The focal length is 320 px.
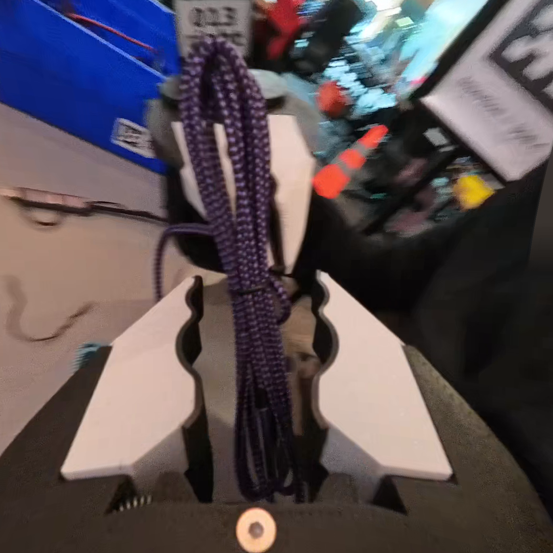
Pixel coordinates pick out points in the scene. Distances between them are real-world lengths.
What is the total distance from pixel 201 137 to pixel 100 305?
0.658 feet

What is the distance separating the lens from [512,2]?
0.473 metres

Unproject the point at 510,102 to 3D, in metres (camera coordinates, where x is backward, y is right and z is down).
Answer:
(-0.503, 0.328, -0.241)

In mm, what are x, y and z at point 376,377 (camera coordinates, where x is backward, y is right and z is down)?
(-80, 25, 26)

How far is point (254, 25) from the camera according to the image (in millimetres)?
2001

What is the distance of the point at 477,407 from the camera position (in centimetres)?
24.0

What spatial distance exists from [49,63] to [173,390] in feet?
1.168

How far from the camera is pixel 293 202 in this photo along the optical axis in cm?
13.3

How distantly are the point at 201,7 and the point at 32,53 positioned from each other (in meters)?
0.208

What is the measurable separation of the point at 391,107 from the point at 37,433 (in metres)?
4.129

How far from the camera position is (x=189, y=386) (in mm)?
75

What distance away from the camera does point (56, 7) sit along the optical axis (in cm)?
37.3

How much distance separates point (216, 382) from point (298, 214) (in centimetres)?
18.3

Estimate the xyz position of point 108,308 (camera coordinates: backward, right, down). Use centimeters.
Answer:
(-24.5, -13.5, 2.7)

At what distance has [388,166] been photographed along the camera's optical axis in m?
2.623

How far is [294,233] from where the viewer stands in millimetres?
126

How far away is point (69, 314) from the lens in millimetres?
224

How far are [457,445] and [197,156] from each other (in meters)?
0.097
